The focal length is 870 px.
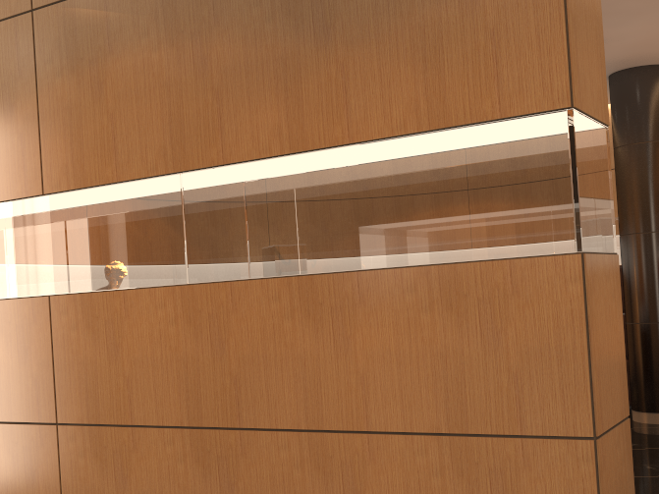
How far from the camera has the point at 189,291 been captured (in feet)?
10.3

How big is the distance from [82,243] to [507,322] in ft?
5.76

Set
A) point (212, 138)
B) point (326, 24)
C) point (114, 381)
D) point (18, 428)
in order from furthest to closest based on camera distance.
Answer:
point (18, 428), point (114, 381), point (212, 138), point (326, 24)

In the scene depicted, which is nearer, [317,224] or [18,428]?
[317,224]

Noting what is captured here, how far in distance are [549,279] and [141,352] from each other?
5.17 ft

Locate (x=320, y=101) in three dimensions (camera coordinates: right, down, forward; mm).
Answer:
(-28, -471, 2852)

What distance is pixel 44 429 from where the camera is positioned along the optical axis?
139 inches

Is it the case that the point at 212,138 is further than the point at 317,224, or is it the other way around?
the point at 212,138

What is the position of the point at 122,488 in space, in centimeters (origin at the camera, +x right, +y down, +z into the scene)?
(-79, 92, 329)

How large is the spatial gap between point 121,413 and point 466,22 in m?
1.90

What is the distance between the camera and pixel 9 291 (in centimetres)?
364

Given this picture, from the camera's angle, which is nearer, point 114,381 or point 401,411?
point 401,411

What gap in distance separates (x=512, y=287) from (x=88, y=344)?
173 centimetres

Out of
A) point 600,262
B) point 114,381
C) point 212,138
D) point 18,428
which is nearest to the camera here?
point 600,262

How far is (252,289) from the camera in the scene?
2.99m

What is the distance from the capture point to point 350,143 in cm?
280

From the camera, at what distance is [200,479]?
3.09m

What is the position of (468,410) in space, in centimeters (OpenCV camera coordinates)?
(41, 48, 256)

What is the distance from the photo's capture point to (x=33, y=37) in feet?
11.7

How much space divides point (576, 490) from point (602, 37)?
1.40 metres

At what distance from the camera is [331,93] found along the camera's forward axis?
111 inches

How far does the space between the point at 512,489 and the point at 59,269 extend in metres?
1.99

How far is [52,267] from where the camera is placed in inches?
138
